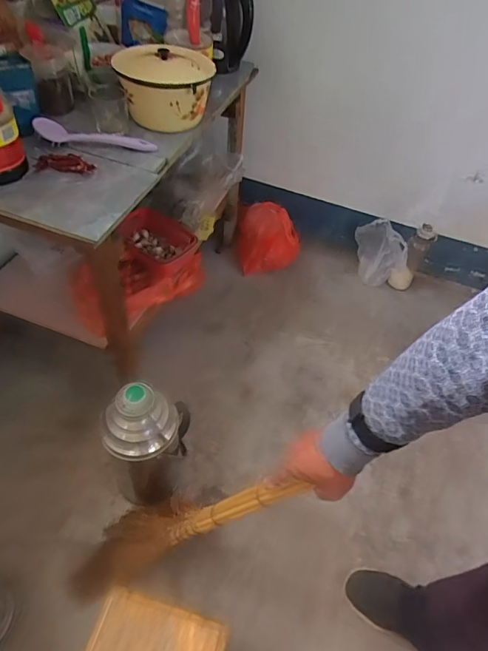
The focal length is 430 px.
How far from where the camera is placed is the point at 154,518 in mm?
910

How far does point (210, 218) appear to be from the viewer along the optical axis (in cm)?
121.5

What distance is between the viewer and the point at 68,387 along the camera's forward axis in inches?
45.37

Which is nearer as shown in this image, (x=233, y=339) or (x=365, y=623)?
(x=365, y=623)

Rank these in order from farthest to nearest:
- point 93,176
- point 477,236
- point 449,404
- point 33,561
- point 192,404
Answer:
point 477,236
point 192,404
point 33,561
point 93,176
point 449,404

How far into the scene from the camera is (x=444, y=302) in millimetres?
1590

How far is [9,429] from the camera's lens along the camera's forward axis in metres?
1.103

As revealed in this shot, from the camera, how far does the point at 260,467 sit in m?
1.099

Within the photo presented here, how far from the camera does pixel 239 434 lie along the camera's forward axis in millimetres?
1130

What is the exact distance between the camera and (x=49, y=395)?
114.1cm

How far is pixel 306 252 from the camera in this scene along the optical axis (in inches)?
62.35

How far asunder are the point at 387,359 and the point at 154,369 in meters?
0.717

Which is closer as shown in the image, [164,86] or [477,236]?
[164,86]

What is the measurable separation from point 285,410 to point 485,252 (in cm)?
93.4

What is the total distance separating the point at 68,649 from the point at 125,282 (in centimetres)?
76.5

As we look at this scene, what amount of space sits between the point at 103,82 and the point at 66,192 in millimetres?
324

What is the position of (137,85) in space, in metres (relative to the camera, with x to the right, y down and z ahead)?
(-0.198, -0.448, 0.796)

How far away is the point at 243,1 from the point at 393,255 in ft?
2.854

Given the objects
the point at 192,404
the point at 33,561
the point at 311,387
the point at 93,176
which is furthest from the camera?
the point at 311,387

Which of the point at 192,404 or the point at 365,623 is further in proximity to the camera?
the point at 192,404

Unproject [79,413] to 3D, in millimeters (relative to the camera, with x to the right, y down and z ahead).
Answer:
(-428, 228, 1109)

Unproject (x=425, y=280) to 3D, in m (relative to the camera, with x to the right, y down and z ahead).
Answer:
(0.675, -0.166, 1.583)

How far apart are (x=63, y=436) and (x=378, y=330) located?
1.117 metres
